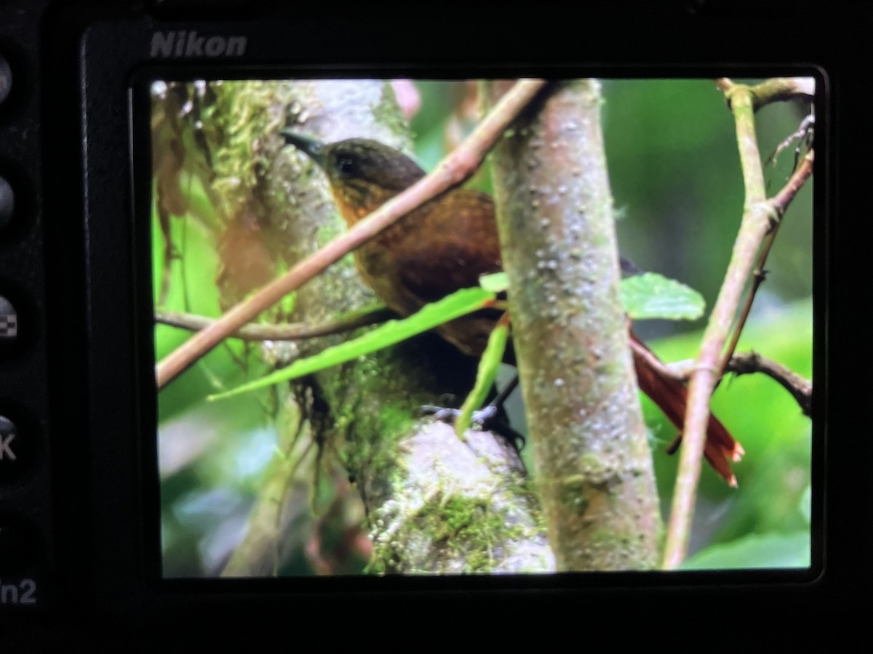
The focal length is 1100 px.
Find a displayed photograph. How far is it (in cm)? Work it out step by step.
Pixel: (480, 328)
Edge pixels: (156, 323), (810, 328)
Span in the image = sqrt((810 - 156)**2 + (328 - 323)**2) = 654 px
Physical span ~ 6.5 cm
Distance from the camera = focal length * physical span / span in the image = 1100 * 6.5 / 654 = 10.9 cm
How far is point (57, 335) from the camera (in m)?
0.108
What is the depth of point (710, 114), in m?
0.109
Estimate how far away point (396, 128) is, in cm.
10.9
